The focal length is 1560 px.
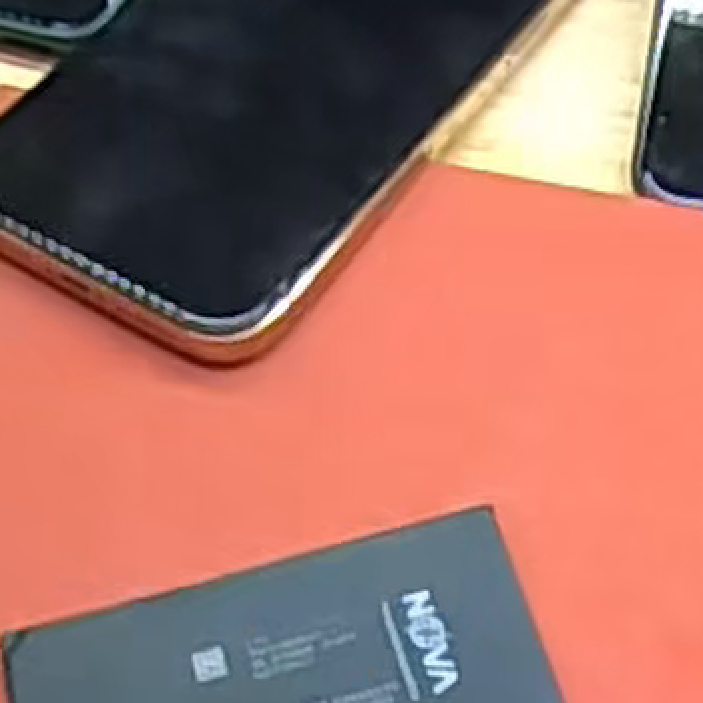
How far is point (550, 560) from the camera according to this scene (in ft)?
0.890

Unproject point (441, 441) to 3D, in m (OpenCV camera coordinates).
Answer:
(0.017, 0.017, 0.286)

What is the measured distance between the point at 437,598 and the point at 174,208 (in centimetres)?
9.3

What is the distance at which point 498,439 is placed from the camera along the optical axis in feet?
0.938

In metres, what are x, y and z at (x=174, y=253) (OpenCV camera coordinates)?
(-0.033, -0.018, 0.297)

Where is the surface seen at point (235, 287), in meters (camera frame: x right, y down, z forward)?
(-0.022, -0.012, 0.294)

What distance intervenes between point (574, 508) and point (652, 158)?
0.084 m

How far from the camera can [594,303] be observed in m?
0.303

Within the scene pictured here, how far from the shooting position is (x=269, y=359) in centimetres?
29.9

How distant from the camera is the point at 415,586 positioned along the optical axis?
269 millimetres

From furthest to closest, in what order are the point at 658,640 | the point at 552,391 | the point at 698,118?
the point at 698,118, the point at 552,391, the point at 658,640

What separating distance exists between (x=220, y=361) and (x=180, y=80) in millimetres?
64

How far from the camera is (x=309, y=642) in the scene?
0.264 m

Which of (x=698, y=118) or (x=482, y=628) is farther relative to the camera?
(x=698, y=118)

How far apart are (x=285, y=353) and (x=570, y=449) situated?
5.8 centimetres

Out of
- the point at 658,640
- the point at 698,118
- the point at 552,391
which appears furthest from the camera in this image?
the point at 698,118

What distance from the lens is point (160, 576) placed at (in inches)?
10.62

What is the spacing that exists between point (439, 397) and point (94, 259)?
0.231 feet

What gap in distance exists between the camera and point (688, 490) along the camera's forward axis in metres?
0.280

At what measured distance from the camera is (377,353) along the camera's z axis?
0.298 m

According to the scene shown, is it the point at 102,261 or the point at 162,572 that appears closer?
the point at 162,572

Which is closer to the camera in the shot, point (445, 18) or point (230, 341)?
point (230, 341)

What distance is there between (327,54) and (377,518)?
10.7 cm
